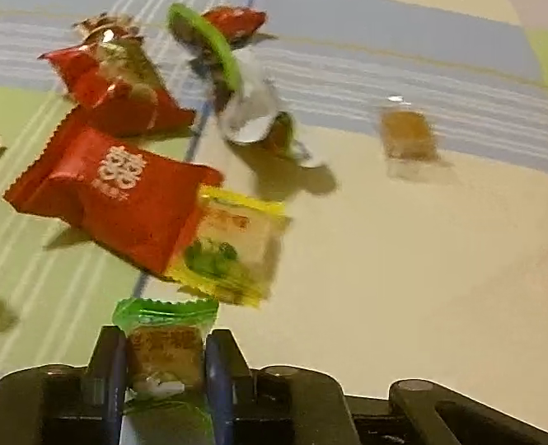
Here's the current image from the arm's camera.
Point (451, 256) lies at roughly 21.9 cm from the camera.
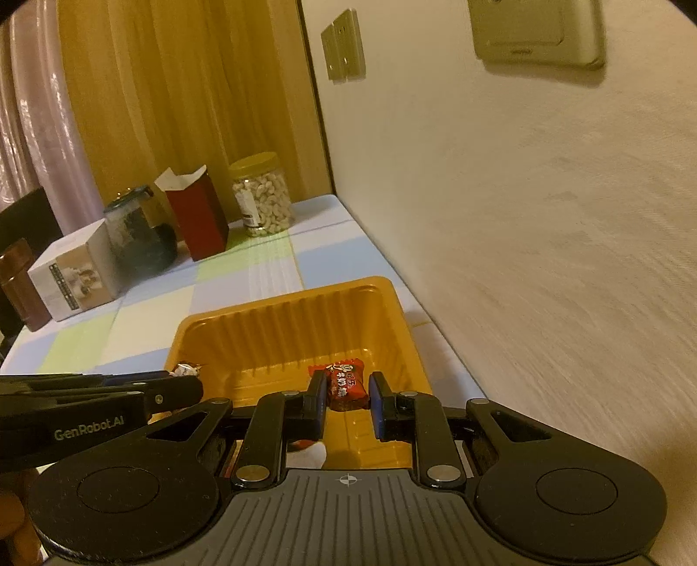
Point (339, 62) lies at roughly 35.4 cm from the camera.
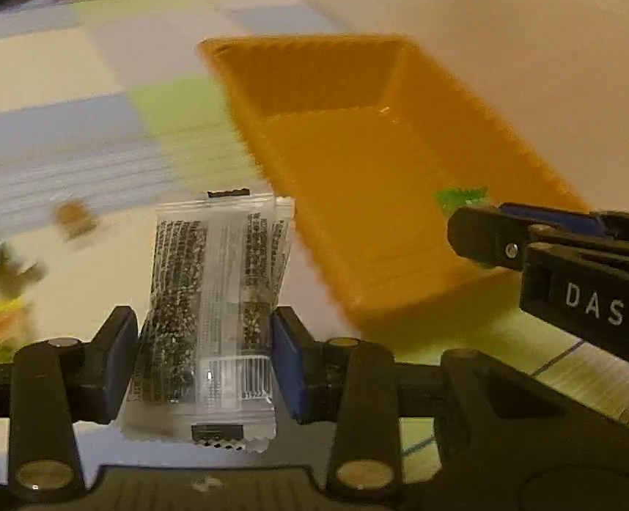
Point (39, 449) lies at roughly 6.4 cm from the camera.
